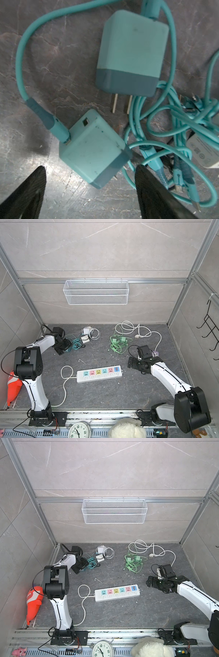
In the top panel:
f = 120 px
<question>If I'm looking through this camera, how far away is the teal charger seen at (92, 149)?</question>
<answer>0.088 metres.</answer>
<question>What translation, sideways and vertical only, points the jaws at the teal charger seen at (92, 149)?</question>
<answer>0.002 metres right, 0.020 metres up.</answer>
